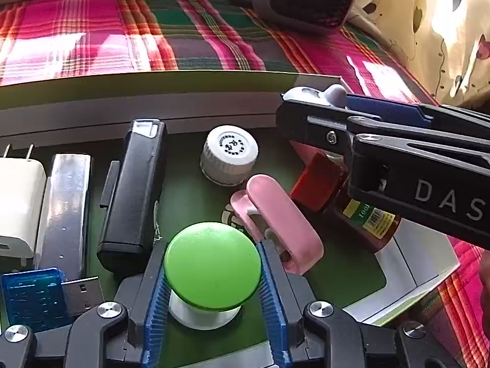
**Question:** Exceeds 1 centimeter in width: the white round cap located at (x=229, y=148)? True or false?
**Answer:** True.

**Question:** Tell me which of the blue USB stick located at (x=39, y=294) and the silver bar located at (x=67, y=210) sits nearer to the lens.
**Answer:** Should be the blue USB stick.

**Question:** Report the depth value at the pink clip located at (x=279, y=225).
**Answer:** It's about 128 millimeters away.

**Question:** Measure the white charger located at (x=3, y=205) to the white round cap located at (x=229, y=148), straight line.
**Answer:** About 107 millimeters apart.

